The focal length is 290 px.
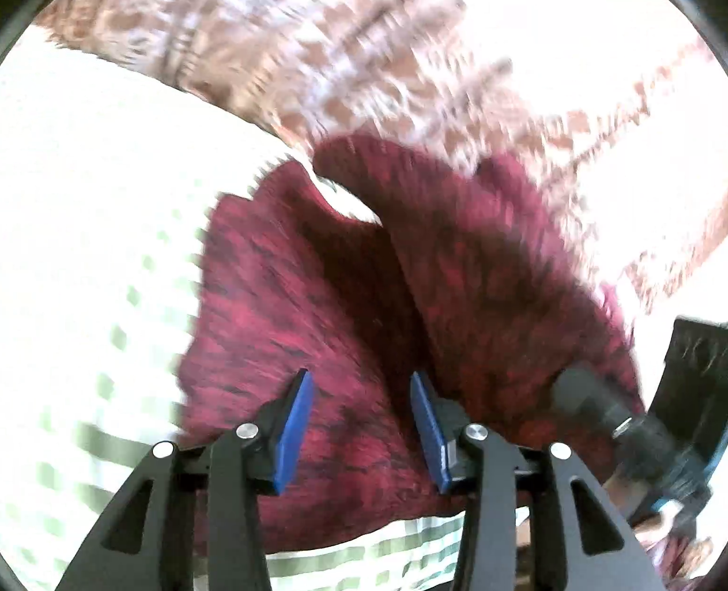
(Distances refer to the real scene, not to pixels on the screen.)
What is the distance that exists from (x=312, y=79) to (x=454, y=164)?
0.960ft

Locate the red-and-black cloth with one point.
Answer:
(341, 292)

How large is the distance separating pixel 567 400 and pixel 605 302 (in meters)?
0.97

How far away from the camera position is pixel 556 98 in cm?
33.4

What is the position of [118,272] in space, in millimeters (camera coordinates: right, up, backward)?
(-152, 16, -133)

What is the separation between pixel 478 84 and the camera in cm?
36.5

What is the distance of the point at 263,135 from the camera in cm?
37.3

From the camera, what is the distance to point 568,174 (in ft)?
1.37

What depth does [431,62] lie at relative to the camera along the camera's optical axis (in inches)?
13.04

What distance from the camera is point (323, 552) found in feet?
0.39

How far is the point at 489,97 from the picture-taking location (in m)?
0.38

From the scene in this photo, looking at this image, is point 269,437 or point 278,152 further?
point 278,152

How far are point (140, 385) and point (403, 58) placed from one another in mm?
507

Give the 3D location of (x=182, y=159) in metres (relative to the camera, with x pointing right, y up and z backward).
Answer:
(-0.181, 0.140, -0.228)

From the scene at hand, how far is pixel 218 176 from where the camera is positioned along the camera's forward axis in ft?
0.83

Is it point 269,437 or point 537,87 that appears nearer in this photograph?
point 269,437

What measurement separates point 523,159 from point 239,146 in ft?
1.58

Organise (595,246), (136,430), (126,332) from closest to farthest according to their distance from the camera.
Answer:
(136,430)
(126,332)
(595,246)
